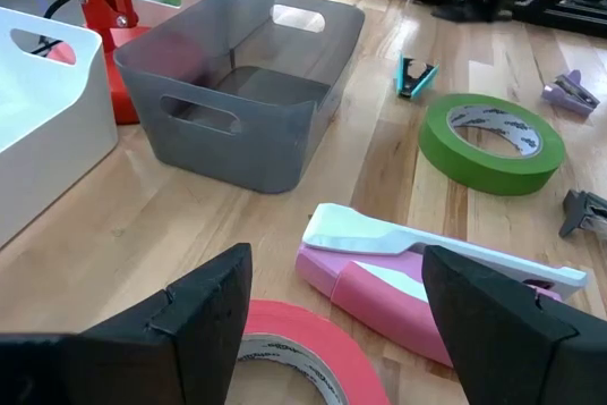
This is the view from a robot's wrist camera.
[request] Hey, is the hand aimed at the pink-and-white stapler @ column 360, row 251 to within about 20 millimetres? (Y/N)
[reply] N
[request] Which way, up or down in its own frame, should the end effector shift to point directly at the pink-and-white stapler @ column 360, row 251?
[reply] down
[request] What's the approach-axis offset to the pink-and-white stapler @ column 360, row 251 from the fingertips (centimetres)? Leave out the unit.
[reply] 8.8
